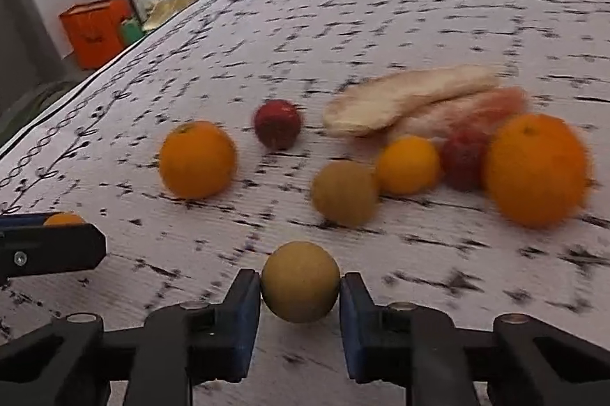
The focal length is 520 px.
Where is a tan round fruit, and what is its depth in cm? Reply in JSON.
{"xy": [298, 281], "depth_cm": 13.2}
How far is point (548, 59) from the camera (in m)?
0.27
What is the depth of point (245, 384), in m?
0.16
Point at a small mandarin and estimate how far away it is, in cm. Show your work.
Location: (408, 162)
Opposite edges: (375, 169), (440, 163)
Size in the image = sqrt((440 - 375)^2 + (169 - 163)^2) = 65 px
Real size: about 2.6 cm
Depth = focal length * real size / size in the image = 520 * 2.6 / 65 = 20.8 cm
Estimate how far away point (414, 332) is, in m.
0.09
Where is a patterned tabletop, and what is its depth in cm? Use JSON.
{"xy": [568, 299], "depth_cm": 15.3}
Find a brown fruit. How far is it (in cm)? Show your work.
Location: (343, 193)
Opposite edges: (310, 193), (378, 193)
Size in the image = 378 - 310 = 68 px
Real size: about 2.7 cm
Depth = focal length * real size / size in the image = 520 * 2.7 / 68 = 20.6 cm
